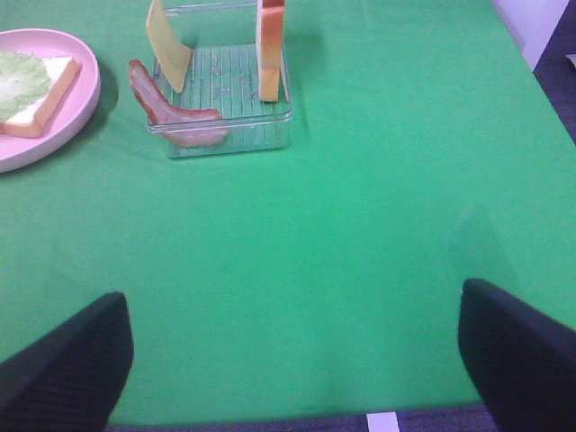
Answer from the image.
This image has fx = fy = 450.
Determine the left-right offset of the bacon strip near (160, 112) from the fingertips. A rough figure will do. Answer in a sentence. It comes to 4 in left.
The bread slice near (266, 76) — left of the gripper or not? Yes
How far forward of the tool tip is the bacon strip near (160, 112), along the tool axis? A rough figure will do. Tell me briefly. Still 13 in.
Determine the axial distance between the fingertips and the bread slice near (266, 76). A rough figure will do. Tell me briefly. About 14 in along the axis.
Up or down, in the image from the gripper's camera, to point the fingers at the bread slice near (266, 76)? Tell me briefly. Up, as the camera sees it.
